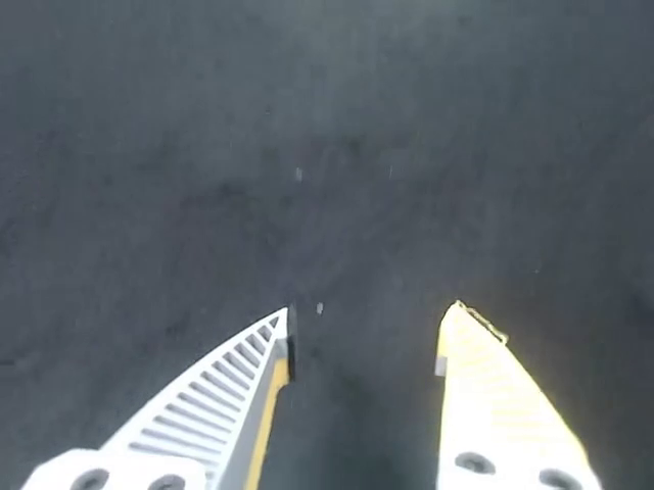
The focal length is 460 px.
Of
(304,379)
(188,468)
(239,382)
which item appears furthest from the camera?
(304,379)

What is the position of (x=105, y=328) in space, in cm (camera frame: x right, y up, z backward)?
(-7.3, -3.1, -16.2)

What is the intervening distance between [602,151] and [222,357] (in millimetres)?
209

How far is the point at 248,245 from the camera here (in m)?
0.180

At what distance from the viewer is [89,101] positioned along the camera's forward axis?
197 mm

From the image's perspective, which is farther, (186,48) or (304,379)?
(186,48)

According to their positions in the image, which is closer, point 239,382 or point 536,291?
point 239,382

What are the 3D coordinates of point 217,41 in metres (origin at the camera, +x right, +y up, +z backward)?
(-0.046, 0.093, -0.220)

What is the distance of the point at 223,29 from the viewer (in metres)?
0.223

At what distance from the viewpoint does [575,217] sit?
205 millimetres

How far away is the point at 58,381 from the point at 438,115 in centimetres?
18.8

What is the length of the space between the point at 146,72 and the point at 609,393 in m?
0.230

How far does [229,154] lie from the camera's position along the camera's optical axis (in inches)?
7.70

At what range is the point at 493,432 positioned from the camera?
0.084 meters

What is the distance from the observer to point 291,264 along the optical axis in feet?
0.588

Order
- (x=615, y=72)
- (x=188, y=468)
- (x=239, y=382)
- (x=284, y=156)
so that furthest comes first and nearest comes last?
(x=615, y=72), (x=284, y=156), (x=239, y=382), (x=188, y=468)

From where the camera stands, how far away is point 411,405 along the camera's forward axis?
0.164 m

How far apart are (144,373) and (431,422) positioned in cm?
10.0

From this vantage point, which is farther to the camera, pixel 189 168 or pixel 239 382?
pixel 189 168

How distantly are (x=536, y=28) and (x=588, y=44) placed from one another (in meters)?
0.030

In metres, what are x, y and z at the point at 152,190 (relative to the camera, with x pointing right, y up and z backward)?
(-0.065, 0.019, -0.184)

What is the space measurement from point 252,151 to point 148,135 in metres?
0.043

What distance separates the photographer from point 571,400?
172 mm
